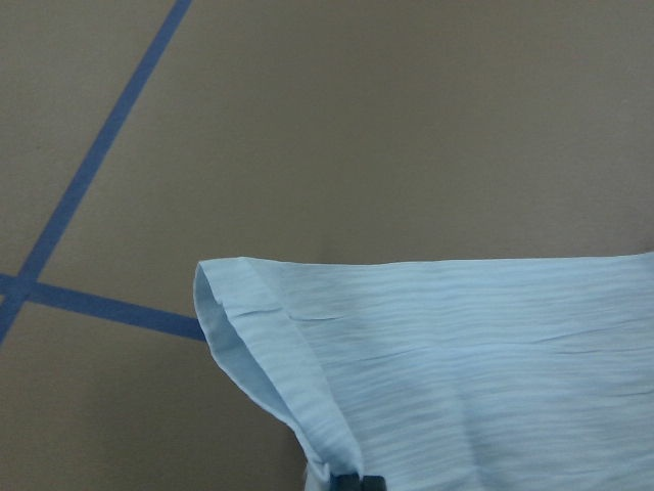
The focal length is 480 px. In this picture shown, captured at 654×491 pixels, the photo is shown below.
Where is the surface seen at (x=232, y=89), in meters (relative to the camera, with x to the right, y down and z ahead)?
(-0.060, -0.100, 0.300)

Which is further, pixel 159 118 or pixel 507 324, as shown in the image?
pixel 159 118

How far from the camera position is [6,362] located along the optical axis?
21.2 cm

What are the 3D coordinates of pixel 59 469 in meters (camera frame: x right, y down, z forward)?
(-0.111, 0.091, 0.195)

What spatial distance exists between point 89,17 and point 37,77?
0.195 ft

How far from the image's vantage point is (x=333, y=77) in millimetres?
314

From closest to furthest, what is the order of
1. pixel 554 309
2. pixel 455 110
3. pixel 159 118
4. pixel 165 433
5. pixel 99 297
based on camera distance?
pixel 165 433, pixel 99 297, pixel 554 309, pixel 159 118, pixel 455 110

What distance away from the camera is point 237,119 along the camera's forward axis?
0.290 metres

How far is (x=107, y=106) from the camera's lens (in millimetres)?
283

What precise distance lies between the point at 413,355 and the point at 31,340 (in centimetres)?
17.9

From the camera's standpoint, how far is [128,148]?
0.888 ft

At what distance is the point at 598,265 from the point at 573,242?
18mm

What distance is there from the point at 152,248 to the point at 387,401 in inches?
5.51

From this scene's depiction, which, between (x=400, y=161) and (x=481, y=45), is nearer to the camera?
(x=400, y=161)

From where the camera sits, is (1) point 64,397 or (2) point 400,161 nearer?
(1) point 64,397

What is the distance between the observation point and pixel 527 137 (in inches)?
12.18

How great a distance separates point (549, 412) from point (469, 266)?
81 millimetres

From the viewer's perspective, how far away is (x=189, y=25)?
1.056 ft

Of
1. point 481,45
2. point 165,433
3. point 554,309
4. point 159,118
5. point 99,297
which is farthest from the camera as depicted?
point 481,45

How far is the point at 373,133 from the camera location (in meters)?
0.296

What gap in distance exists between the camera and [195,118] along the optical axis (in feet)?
0.938

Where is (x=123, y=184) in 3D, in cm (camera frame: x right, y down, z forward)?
(-11.2, -3.5, 26.0)

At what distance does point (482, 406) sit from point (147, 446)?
0.500ft
